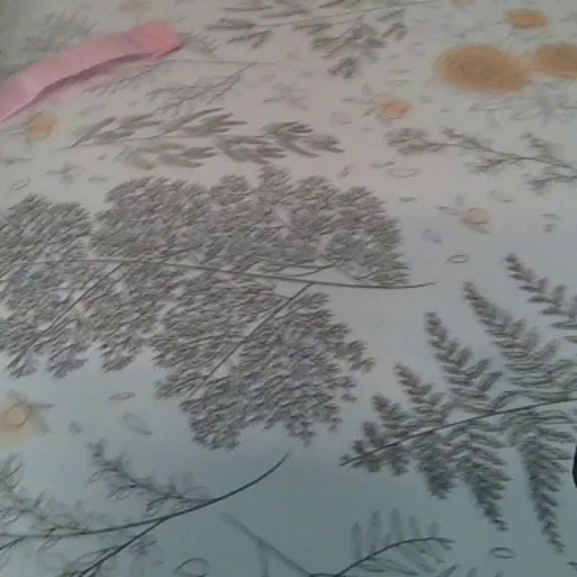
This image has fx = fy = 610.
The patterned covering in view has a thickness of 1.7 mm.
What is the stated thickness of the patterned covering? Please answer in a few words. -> 1.7 mm
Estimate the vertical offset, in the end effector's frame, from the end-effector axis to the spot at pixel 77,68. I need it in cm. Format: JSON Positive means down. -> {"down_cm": -1.7}
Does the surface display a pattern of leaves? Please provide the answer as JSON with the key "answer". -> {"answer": "yes"}
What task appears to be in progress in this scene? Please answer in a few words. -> Possibly picking up a strip
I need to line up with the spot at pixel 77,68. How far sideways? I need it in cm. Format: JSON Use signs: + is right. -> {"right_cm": -8.5}
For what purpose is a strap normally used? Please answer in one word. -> Fastening
